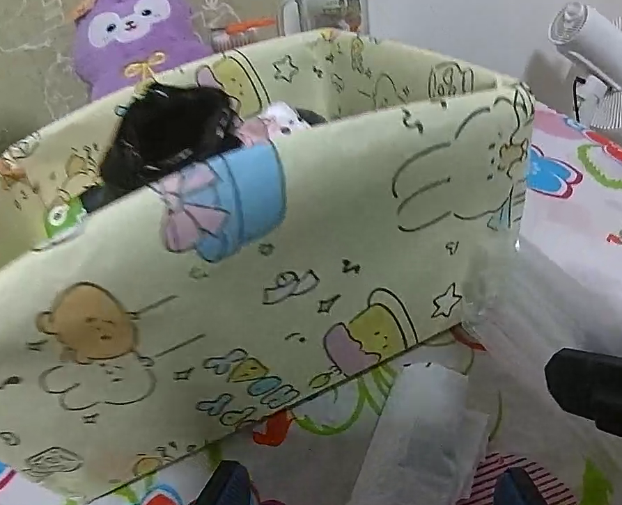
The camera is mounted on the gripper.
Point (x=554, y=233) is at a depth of 20 centimetres.
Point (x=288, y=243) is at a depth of 10 centimetres.
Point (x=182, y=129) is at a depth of 9 centimetres.
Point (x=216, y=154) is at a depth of 9 centimetres.
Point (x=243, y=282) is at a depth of 10 centimetres.
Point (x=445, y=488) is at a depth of 11 centimetres.
